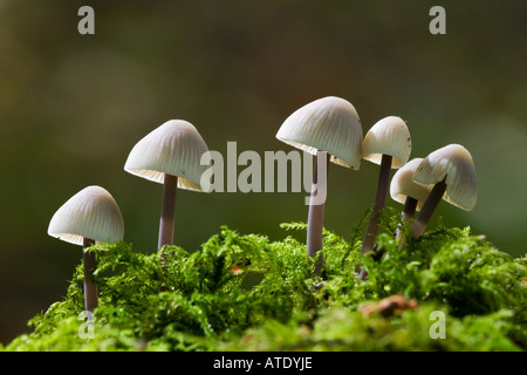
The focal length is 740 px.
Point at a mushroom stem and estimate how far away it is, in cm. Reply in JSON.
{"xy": [316, 215], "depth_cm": 17.8}
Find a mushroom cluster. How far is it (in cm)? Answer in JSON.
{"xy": [298, 131], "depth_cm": 17.1}
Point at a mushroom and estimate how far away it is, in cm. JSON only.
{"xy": [328, 145], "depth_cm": 16.9}
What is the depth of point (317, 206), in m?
0.179
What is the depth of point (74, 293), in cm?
18.5
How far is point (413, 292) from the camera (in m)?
0.139
